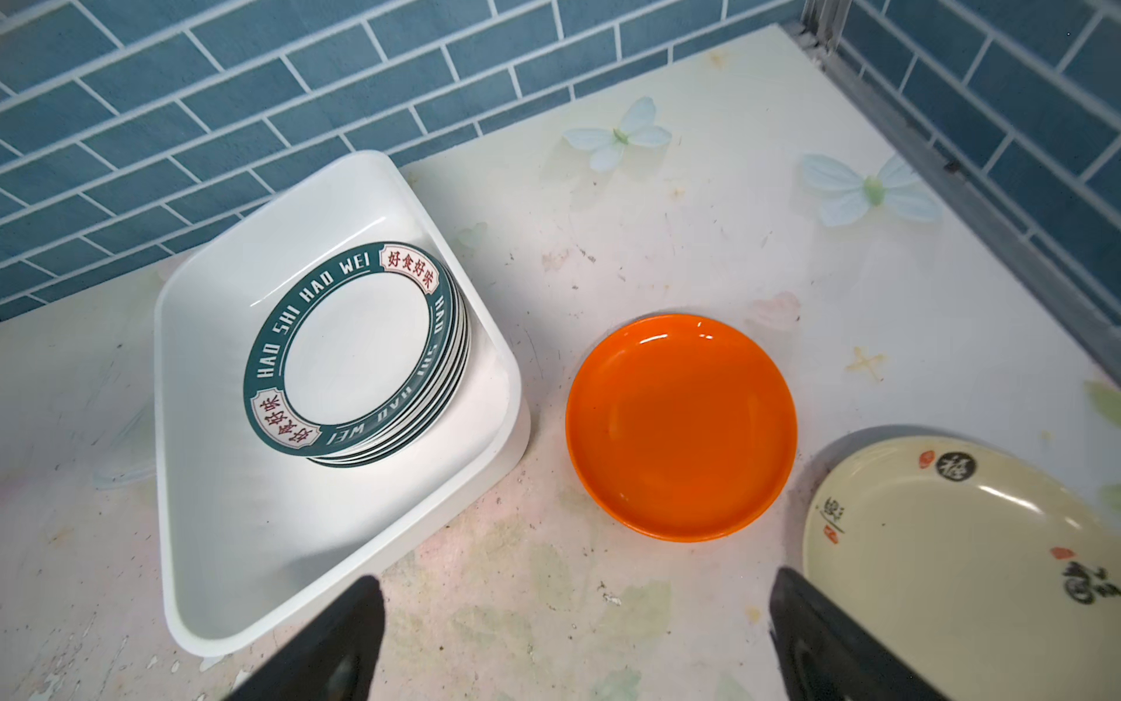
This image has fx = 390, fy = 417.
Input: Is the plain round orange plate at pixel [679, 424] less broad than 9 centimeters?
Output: no
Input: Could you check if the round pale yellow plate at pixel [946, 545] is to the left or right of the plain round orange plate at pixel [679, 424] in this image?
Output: right
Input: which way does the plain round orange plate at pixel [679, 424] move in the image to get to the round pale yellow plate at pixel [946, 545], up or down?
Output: down
